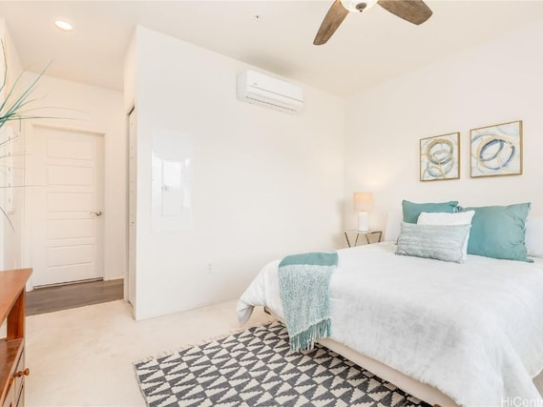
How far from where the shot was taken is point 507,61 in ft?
9.15

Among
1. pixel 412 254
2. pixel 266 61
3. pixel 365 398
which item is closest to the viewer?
pixel 365 398

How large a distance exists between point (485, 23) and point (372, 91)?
1.49 metres

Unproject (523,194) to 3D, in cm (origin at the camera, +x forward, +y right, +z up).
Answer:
(267, 231, 8)

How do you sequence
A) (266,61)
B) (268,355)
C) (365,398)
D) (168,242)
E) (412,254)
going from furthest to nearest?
(266,61), (168,242), (412,254), (268,355), (365,398)

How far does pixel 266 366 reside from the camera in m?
1.90

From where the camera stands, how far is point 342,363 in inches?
76.2

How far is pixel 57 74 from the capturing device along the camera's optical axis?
3.59 meters

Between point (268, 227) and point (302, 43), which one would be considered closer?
point (302, 43)

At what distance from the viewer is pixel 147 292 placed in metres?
2.73

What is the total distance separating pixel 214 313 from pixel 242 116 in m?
2.13

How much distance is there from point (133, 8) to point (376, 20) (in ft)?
6.84

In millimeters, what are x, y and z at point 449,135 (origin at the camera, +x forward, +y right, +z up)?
(3185, 1943, 736)

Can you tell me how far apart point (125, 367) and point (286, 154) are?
276 cm

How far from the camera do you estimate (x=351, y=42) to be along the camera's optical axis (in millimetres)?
2962

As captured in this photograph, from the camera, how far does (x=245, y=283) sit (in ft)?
11.0

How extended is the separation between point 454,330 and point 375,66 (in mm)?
3119

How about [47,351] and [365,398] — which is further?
[47,351]

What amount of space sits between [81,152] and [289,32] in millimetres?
3139

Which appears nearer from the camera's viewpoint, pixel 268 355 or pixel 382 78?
pixel 268 355

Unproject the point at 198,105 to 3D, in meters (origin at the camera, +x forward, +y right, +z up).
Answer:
(3.05, -0.76, 1.02)

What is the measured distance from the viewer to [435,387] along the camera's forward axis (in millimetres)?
1261

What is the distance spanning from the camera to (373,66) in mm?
3453
